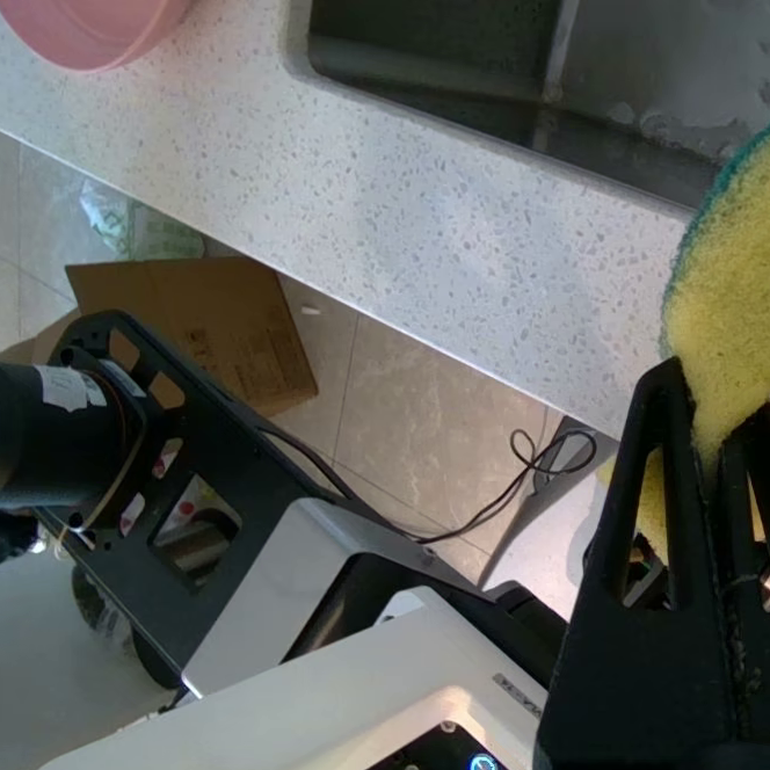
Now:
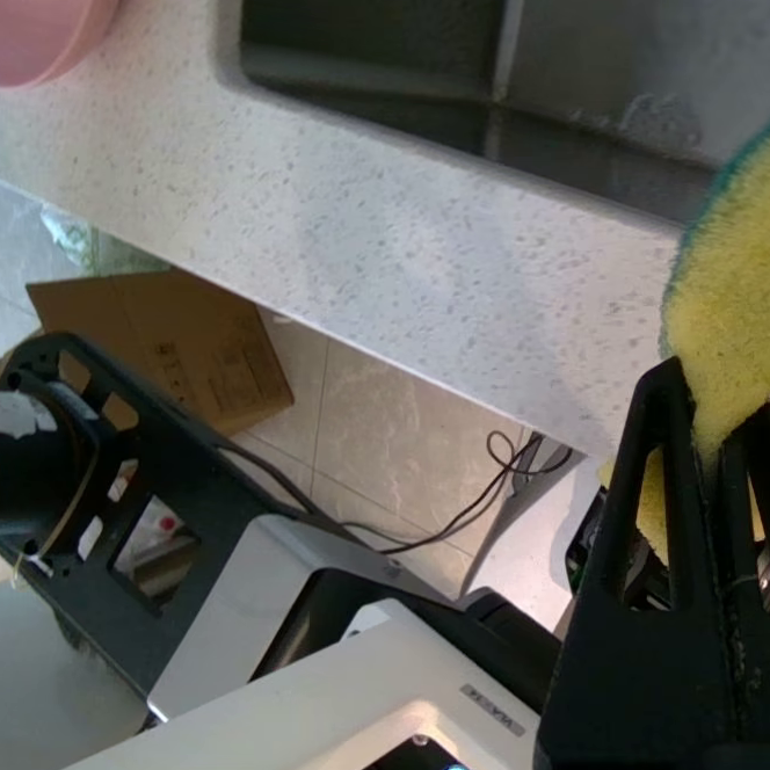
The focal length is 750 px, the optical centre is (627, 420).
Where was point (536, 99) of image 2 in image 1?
[586, 100]
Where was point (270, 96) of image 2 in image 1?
[336, 87]
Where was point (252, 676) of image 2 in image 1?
[284, 657]
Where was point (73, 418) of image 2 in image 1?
[122, 395]
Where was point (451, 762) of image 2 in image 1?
[478, 750]
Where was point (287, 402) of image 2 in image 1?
[310, 393]
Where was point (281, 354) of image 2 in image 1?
[307, 345]
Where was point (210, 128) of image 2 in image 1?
[276, 115]
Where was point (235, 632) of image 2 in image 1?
[271, 612]
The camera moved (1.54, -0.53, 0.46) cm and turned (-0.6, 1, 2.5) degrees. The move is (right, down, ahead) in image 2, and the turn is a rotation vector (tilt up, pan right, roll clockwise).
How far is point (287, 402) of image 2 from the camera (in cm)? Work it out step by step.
Same point in image 1: (310, 393)
Lens distortion: small
Without the rotation = (310, 393) rotated by (0.6, -1, -2.5) degrees = (293, 399)
Shift in x = 293 - 287 = 6 px, too small to triangulate
Estimated depth ~ 163.9 cm
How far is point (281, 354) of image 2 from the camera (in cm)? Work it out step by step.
Same point in image 1: (307, 345)
Lens distortion: small
Without the rotation = (307, 345) rotated by (0.6, -1, -2.5) degrees = (288, 351)
Shift in x = 288 - 281 = 7 px, too small to triangulate
Estimated depth ~ 163.9 cm
